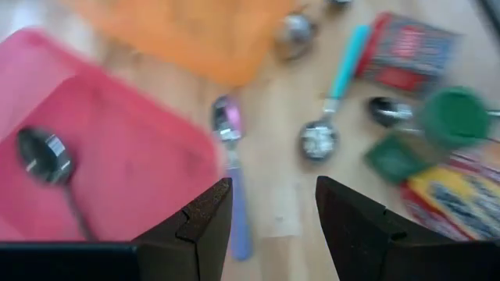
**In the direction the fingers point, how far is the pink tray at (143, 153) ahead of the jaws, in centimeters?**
15.8 cm

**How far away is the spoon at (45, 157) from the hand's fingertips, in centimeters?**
26.5 cm

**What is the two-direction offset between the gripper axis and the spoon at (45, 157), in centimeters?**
left: 22.1 cm, then down: 4.6 cm

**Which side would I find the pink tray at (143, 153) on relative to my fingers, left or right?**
left

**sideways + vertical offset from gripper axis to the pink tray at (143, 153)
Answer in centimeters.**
left: 12.9 cm, then down: 5.0 cm

